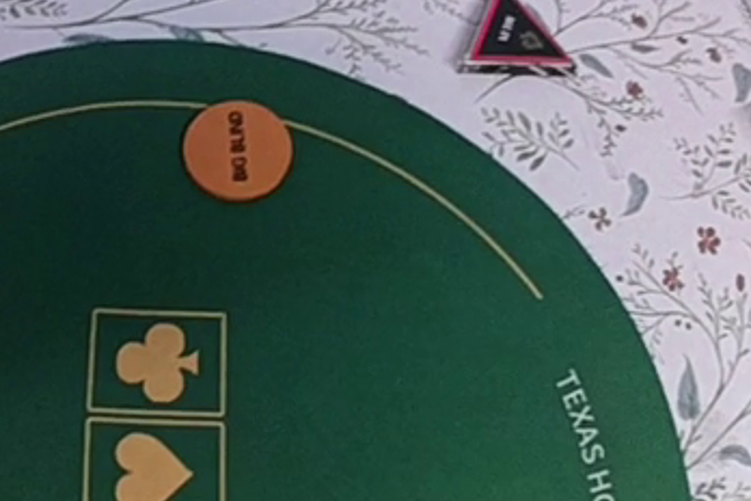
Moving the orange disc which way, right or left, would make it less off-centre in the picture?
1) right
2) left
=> 1
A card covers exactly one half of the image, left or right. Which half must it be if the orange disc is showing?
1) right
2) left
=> 1
